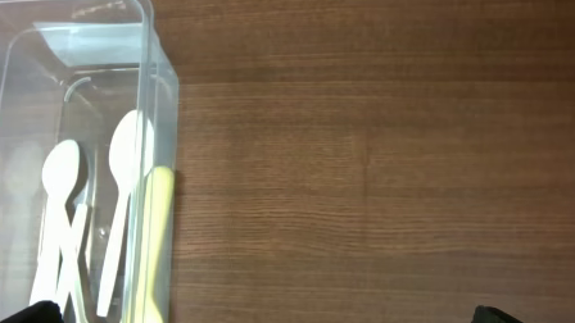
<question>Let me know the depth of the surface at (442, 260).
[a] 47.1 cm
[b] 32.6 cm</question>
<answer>b</answer>
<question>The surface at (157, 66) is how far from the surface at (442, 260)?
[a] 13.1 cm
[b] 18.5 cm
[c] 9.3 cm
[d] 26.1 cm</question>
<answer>d</answer>
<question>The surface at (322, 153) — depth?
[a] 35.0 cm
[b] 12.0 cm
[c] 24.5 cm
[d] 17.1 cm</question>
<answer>a</answer>
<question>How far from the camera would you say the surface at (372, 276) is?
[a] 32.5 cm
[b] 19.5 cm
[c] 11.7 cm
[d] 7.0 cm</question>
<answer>a</answer>
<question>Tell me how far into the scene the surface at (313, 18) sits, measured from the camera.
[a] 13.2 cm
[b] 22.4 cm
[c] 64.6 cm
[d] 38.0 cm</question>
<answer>d</answer>
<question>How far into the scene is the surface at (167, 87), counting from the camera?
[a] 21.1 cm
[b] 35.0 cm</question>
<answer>b</answer>
